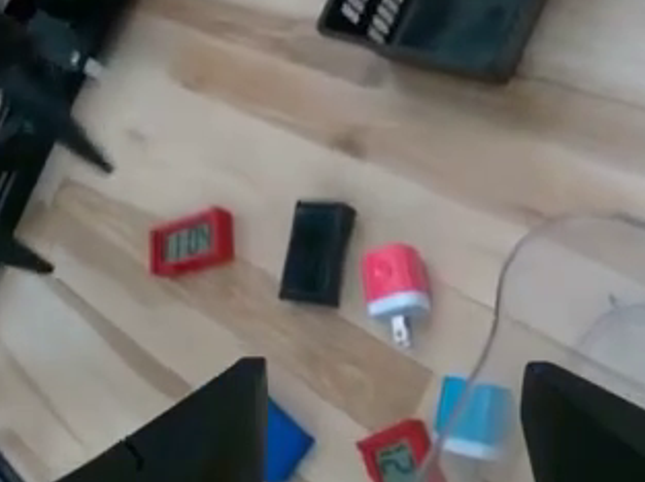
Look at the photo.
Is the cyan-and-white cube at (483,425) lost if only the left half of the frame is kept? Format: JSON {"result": "yes"}
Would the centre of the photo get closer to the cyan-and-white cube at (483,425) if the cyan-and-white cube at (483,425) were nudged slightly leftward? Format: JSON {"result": "yes"}
